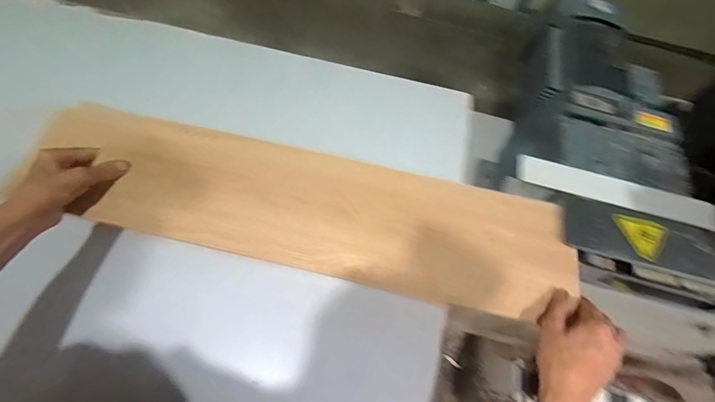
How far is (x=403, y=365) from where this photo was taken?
1.580ft

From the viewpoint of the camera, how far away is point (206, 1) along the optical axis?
5.772ft

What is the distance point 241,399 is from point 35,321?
29.3cm

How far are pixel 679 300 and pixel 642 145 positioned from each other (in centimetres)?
26.5

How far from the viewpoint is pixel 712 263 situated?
1.433ft

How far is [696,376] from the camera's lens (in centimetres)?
72.8

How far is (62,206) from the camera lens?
400 millimetres

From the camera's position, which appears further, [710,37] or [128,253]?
[710,37]

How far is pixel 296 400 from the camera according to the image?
452 mm

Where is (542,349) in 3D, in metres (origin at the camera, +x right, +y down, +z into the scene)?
(0.203, 0.163, 0.365)

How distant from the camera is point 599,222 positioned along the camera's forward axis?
19.10 inches

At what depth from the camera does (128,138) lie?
49.1cm

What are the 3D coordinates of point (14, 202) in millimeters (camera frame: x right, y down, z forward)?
(-377, 2, 367)

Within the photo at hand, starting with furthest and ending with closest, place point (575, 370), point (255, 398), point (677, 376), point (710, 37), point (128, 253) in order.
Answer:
point (710, 37), point (677, 376), point (128, 253), point (255, 398), point (575, 370)

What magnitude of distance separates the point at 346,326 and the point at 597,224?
0.40m

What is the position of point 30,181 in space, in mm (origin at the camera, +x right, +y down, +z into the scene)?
(-375, -23, 383)

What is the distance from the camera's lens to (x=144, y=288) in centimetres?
48.3

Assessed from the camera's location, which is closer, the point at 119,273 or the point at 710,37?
the point at 119,273

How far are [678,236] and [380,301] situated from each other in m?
0.43

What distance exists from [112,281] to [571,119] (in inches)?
31.08

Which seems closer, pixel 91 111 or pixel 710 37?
pixel 91 111

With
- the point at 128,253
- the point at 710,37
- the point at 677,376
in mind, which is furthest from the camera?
the point at 710,37

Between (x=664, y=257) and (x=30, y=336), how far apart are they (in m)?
0.86
